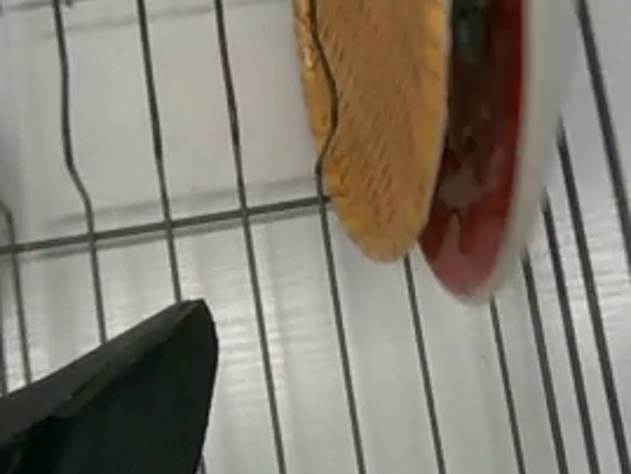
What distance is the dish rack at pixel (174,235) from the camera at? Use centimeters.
Approximately 39.2 centimeters
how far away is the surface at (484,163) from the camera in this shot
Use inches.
Approximately 8.6 inches
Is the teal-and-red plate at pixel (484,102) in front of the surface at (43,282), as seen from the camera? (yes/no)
Yes
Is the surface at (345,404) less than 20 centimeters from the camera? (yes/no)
No
